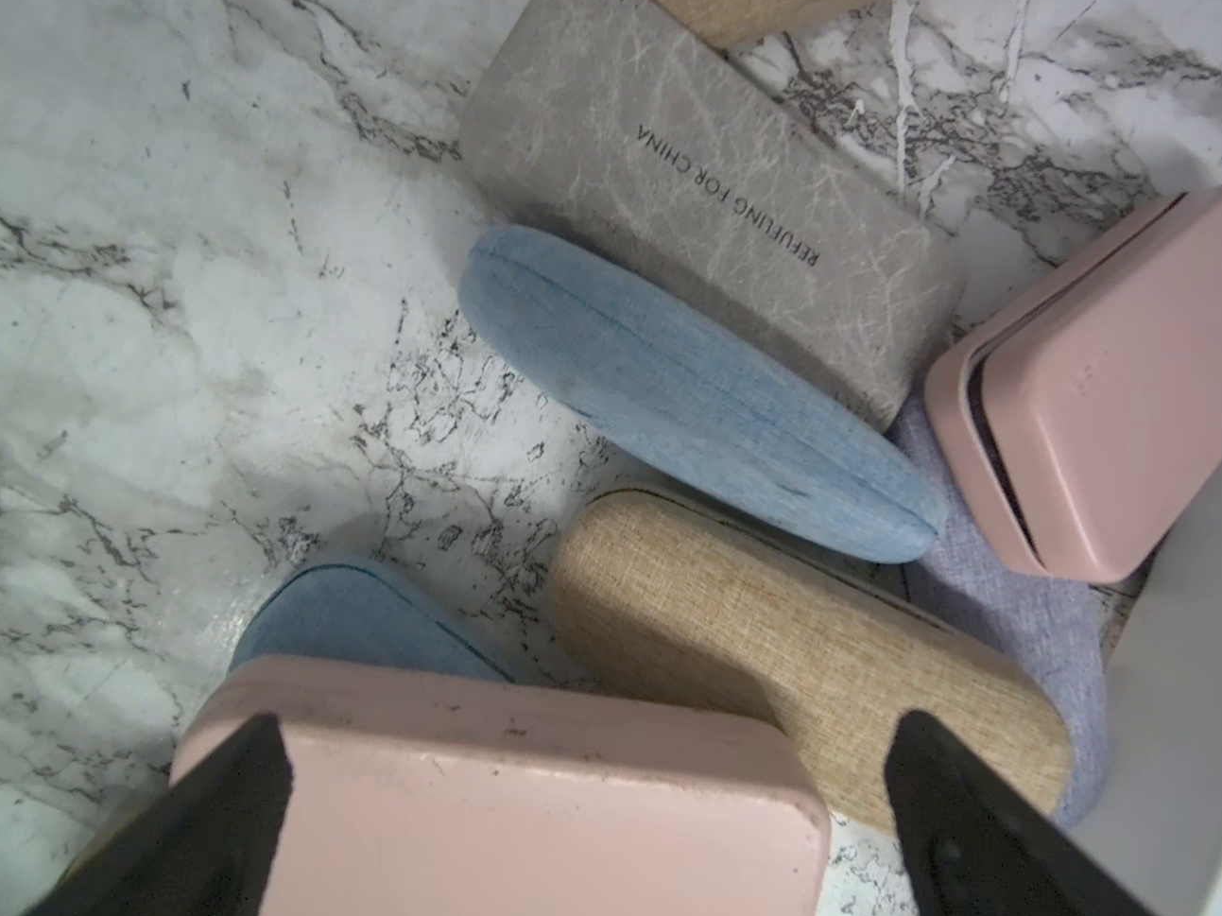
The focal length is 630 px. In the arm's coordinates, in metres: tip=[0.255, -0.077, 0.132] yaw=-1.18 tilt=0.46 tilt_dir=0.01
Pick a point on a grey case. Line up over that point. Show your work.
Grey case: pixel (628, 148)
Spot straight below the gripper: (507, 524)
Offset right in the picture ≈ 0.034 m
Offset up in the picture ≈ 0.111 m
Picture right, in the arm's axes = (cos(yaw), sin(yaw)) = (cos(-1.18), sin(-1.18)) = (0.381, -0.925)
Picture up, in the arm's axes = (-sin(yaw), cos(yaw)) = (0.925, 0.381)
Move = offset right * picture right + offset up * picture up = 0.034 * (0.381, -0.925) + 0.111 * (0.925, 0.381) = (0.116, 0.011) m
Goal = tip + move = (0.255, -0.077) + (0.116, 0.011) = (0.371, -0.066) m
Length of the move = sqrt(0.116^2 + 0.011^2) = 0.117 m
Already lined up (within 0.02 m)? 0.117 >= 0.02, so no
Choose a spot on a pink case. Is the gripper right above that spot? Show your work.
Pink case: pixel (1100, 392)
Spot straight below the gripper: (507, 524)
Offset right in the picture ≈ 0.158 m
Offset up in the picture ≈ 0.044 m
Picture right, in the arm's axes = (cos(yaw), sin(yaw)) = (cos(-1.18), sin(-1.18)) = (0.381, -0.925)
Picture up, in the arm's axes = (-sin(yaw), cos(yaw)) = (0.925, 0.381)
Move = offset right * picture right + offset up * picture up = 0.158 * (0.381, -0.925) + 0.044 * (0.925, 0.381) = (0.101, -0.129) m
Goal = tip + move = (0.255, -0.077) + (0.101, -0.129) = (0.356, -0.206) m
Length of the move = sqrt(0.101^2 + (-0.129)^2) = 0.164 m
Lined up (within 0.02 m)? 0.164 >= 0.02, so no
